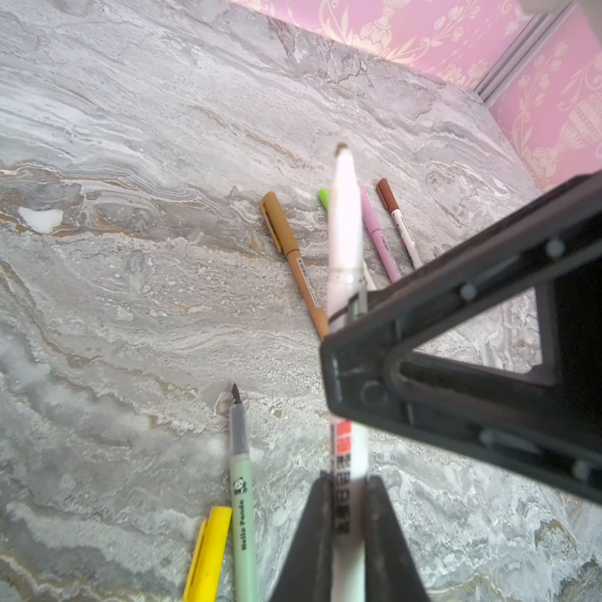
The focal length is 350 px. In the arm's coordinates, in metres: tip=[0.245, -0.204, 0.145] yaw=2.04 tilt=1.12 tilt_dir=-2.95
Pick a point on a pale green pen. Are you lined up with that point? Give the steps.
Pale green pen: pixel (243, 507)
Where the gripper would land if lowered vertically: (230, 520)
Error right in the picture ~ 0.005 m
Error up in the picture ~ 0.006 m
Picture right, in the arm's axes = (cos(yaw), sin(yaw)) = (cos(2.04), sin(2.04)) = (-0.452, 0.892)
Picture up, in the arm's axes = (-sin(yaw), cos(yaw)) = (-0.892, -0.452)
Move = error right * picture right + error up * picture up = 0.005 * (-0.452, 0.892) + 0.006 * (-0.892, -0.452) = (-0.008, 0.002) m
Goal = tip + move = (0.245, -0.204) + (-0.008, 0.002) = (0.237, -0.202) m
Length of the move = sqrt((-0.008)**2 + 0.002**2) = 0.008 m
Lined up (within 0.02 m)? 0.008 < 0.02, so yes
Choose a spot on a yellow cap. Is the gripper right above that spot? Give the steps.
Yellow cap: pixel (208, 555)
Where the gripper would land if lowered vertically: (230, 520)
Error right in the picture ~ -0.009 m
Error up in the picture ~ -0.013 m
Picture right, in the arm's axes = (cos(yaw), sin(yaw)) = (cos(2.04), sin(2.04)) = (-0.452, 0.892)
Picture up, in the arm's axes = (-sin(yaw), cos(yaw)) = (-0.892, -0.452)
Move = error right * picture right + error up * picture up = -0.009 * (-0.452, 0.892) + (-0.013) * (-0.892, -0.452) = (0.016, -0.002) m
Goal = tip + move = (0.245, -0.204) + (0.016, -0.002) = (0.261, -0.206) m
Length of the move = sqrt(0.016**2 + (-0.002)**2) = 0.016 m
Lined up (within 0.02 m)? 0.016 < 0.02, so yes
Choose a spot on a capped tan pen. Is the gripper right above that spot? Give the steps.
Capped tan pen: pixel (292, 260)
Where the gripper would land if lowered vertically: (230, 520)
Error right in the picture ~ 0.019 m
Error up in the picture ~ 0.171 m
Picture right, in the arm's axes = (cos(yaw), sin(yaw)) = (cos(2.04), sin(2.04)) = (-0.452, 0.892)
Picture up, in the arm's axes = (-sin(yaw), cos(yaw)) = (-0.892, -0.452)
Move = error right * picture right + error up * picture up = 0.019 * (-0.452, 0.892) + 0.171 * (-0.892, -0.452) = (-0.161, -0.060) m
Goal = tip + move = (0.245, -0.204) + (-0.161, -0.060) = (0.084, -0.264) m
Length of the move = sqrt((-0.161)**2 + (-0.060)**2) = 0.172 m
Lined up (within 0.02 m)? 0.172 >= 0.02, so no
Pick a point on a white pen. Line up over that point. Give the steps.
White pen: pixel (345, 233)
Where the gripper would land if lowered vertically: (230, 520)
Error right in the picture ~ -0.022 m (measured parallel to the ground, though from here the point appears right of the landing spot)
Error up in the picture ~ 0.050 m
Picture right, in the arm's axes = (cos(yaw), sin(yaw)) = (cos(2.04), sin(2.04)) = (-0.452, 0.892)
Picture up, in the arm's axes = (-sin(yaw), cos(yaw)) = (-0.892, -0.452)
Move = error right * picture right + error up * picture up = -0.022 * (-0.452, 0.892) + 0.050 * (-0.892, -0.452) = (-0.035, -0.042) m
Goal = tip + move = (0.245, -0.204) + (-0.035, -0.042) = (0.210, -0.246) m
Length of the move = sqrt((-0.035)**2 + (-0.042)**2) = 0.055 m
Lined up before the move (within 0.02 m)? 0.055 >= 0.02, so no
